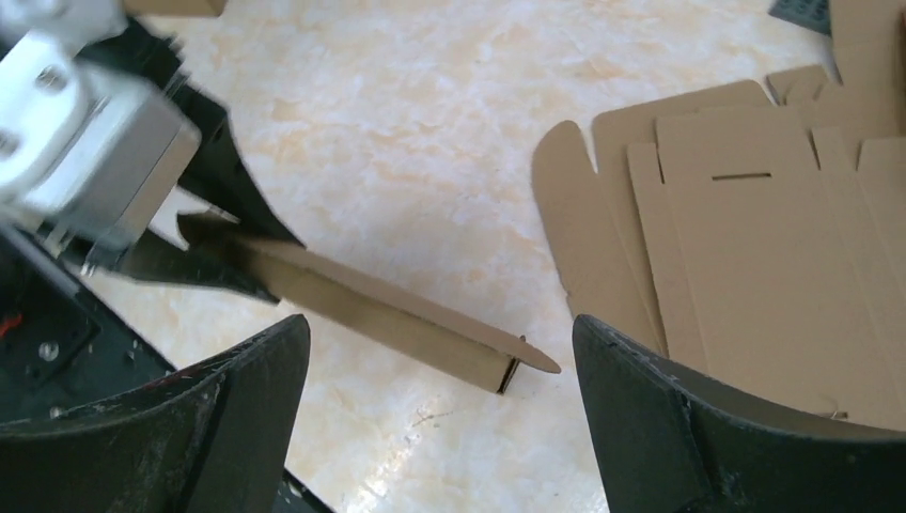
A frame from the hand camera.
From the fingertips, how far forward (along the gripper axis) is the cardboard strip @ x=420, y=328? Reply in plain English.
Approximately 4.2 centimeters.

Measure the sideways offset of the cardboard strip @ x=420, y=328 from the jaws. Reply in plain English.
Roughly 1.2 centimeters left for the cardboard strip @ x=420, y=328.

